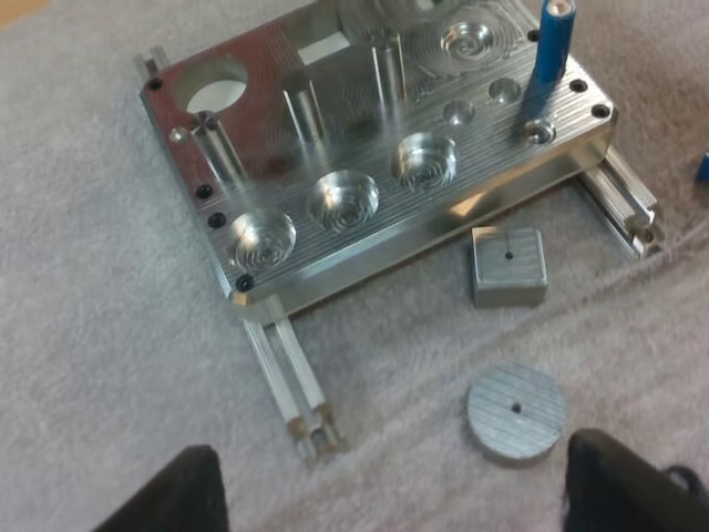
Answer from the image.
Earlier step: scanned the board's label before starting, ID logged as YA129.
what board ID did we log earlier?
YA129
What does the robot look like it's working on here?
It looks like an insertion or assembly task, fitting loose metal pieces into the machined board.
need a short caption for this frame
Wrist-camera view of a machined metal board with loose square and round metal pieces beside it.
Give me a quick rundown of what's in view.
A machined metal board with round pockets, cutouts and upright pins sits on a grey fabric-like surface, with slotted rails sticking out from under it. A square metal block and a round metal disc, each with a small dark hole on top, lie loose in front of it. Dark, blurry gripper parts show at the bottom edge, and there's a bit of blue at the right edge.
Looking at this photo, what's the depth of the fixture @ (378, 143)? Use mm. Roughly is fine. Number only.
396
hey which is further back, the spot at (240, 152) or the spot at (11, 242)
spot at (11, 242)
